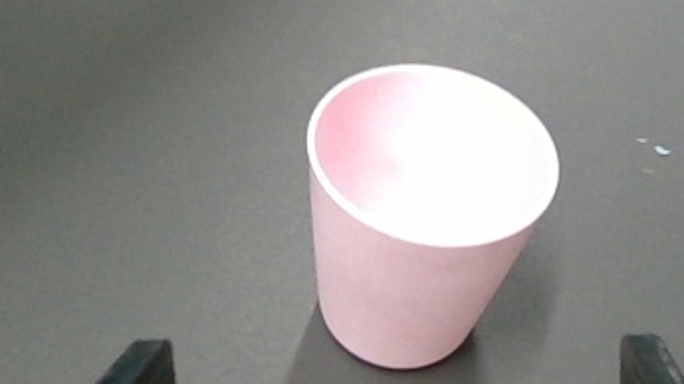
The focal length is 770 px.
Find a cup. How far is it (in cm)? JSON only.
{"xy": [429, 212], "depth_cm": 27.9}
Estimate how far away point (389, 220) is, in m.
0.277
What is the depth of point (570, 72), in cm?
41.5
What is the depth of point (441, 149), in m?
0.269
